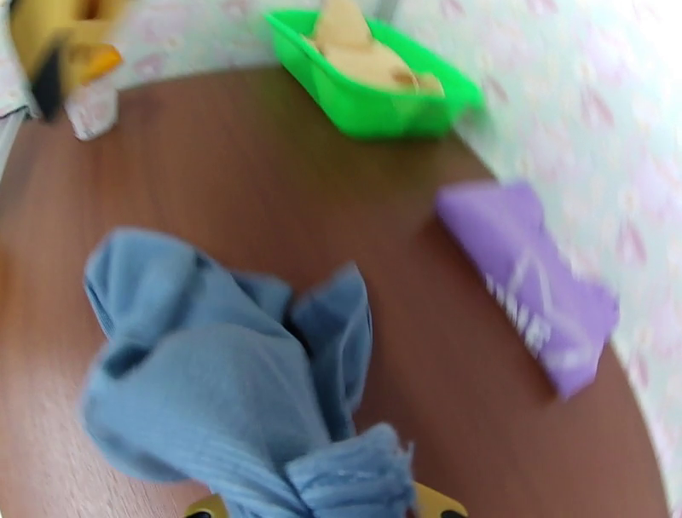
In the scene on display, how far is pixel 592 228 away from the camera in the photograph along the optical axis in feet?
1.32

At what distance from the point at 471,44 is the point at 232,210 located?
19.90 inches

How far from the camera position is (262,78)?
0.48 m

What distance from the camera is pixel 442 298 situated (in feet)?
1.08

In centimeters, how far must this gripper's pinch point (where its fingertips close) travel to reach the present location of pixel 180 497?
17.2

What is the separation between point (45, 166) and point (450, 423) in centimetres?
50.6

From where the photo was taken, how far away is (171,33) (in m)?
0.44

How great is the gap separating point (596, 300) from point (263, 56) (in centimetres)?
64.2

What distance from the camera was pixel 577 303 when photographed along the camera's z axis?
33.2 centimetres

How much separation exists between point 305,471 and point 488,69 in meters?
0.62

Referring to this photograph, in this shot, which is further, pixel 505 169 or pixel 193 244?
pixel 505 169

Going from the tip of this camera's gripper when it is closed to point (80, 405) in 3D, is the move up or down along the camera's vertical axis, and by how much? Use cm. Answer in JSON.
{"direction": "down", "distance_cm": 4.1}

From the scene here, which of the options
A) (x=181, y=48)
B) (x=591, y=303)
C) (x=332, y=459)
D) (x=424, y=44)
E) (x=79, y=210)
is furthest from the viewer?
(x=424, y=44)

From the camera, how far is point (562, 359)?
0.962 ft

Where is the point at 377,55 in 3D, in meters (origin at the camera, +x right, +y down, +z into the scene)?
(0.085, -0.398, 0.529)

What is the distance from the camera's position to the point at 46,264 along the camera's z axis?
0.810 ft

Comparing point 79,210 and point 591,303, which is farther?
point 591,303

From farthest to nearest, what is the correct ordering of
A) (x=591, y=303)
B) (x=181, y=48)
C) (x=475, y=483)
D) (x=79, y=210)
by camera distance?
(x=181, y=48) > (x=591, y=303) > (x=79, y=210) > (x=475, y=483)

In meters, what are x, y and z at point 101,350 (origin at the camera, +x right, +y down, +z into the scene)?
(-0.173, 0.052, 0.228)

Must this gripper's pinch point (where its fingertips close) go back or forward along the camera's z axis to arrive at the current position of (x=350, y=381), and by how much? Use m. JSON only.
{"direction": "forward", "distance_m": 0.166}

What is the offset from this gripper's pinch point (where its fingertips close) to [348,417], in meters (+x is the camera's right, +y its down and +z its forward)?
(0.011, 0.044, 0.147)

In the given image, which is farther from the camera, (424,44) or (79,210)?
(424,44)

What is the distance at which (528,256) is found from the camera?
0.33 metres

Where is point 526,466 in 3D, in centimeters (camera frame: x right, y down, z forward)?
(18.1, 16.8, 25.5)

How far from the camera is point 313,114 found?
445 millimetres

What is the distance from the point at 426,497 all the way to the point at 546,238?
0.43 metres

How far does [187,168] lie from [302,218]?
13.6cm
